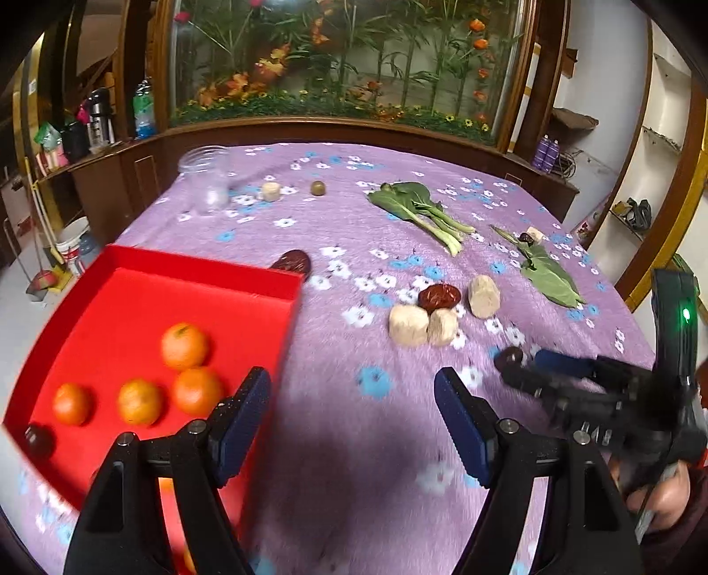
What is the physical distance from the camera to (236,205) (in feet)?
1.165

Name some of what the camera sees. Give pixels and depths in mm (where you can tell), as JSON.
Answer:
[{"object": "loose green leaf", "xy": [549, 274], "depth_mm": 314}, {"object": "beige block", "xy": [271, 191], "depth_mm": 361}, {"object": "small green fruit", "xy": [317, 188], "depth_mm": 392}, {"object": "clear plastic cup", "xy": [207, 184]}, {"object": "red tray", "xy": [208, 270], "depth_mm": 221}, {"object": "dark round fruit", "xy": [509, 357], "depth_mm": 201}]

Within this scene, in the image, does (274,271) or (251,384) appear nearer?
(251,384)

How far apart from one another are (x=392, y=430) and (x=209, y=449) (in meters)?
0.136

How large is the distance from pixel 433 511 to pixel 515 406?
0.114 m

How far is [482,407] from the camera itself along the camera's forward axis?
0.082 meters

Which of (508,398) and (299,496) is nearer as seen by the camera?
(299,496)

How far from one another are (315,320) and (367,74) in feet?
4.275

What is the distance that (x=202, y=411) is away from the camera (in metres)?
0.141

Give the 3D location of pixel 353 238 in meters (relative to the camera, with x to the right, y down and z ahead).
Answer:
(0.000, -0.073, 0.325)

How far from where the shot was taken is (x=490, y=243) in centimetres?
37.0

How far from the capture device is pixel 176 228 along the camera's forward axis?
0.302 m

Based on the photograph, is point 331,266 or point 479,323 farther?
point 331,266

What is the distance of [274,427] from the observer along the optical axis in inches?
6.39

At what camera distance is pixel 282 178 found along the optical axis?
1.417 feet

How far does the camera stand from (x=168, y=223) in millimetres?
307

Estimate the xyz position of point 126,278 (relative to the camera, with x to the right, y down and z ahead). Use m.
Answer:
(-0.244, -0.021, 0.218)

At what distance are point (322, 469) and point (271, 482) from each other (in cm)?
3.4
